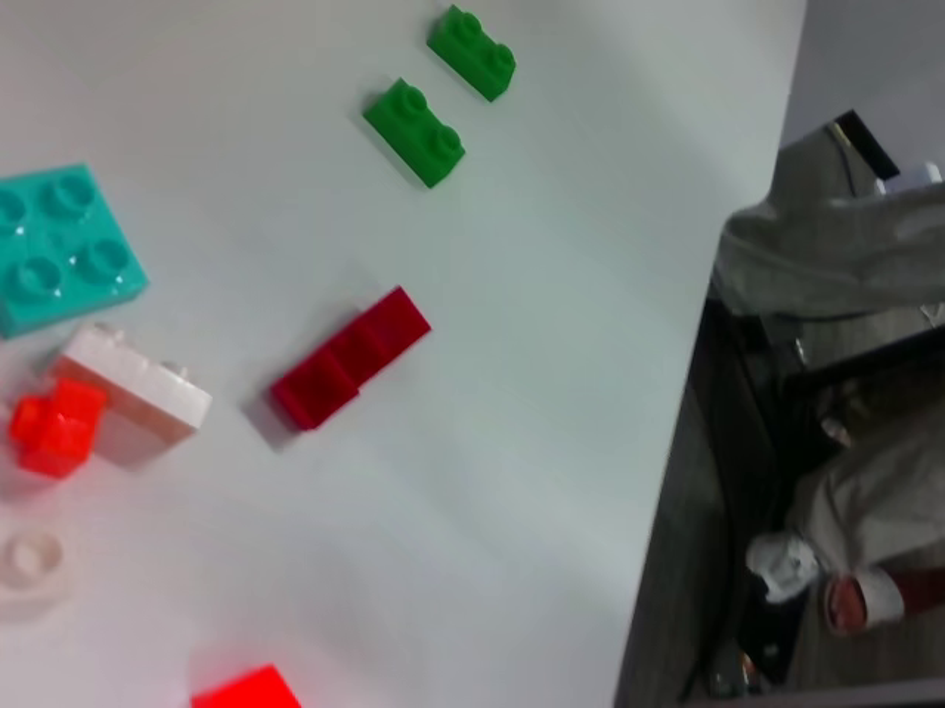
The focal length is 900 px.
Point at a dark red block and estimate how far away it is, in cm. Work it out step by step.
Position in the image: (350, 359)
Opposite edges: (280, 416), (416, 307)
Size in the image = √((416 - 280)² + (416 - 307)²) = 174 px
Real size ≈ 4.8 cm
Distance from the camera = focal length · real size / size in the image = 900 · 4.8 / 174 = 24.8 cm
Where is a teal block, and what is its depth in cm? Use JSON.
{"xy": [67, 248], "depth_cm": 19.7}
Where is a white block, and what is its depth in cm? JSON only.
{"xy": [135, 393], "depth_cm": 19.0}
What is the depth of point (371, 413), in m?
0.24
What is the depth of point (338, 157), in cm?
27.1
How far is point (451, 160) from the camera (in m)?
0.29
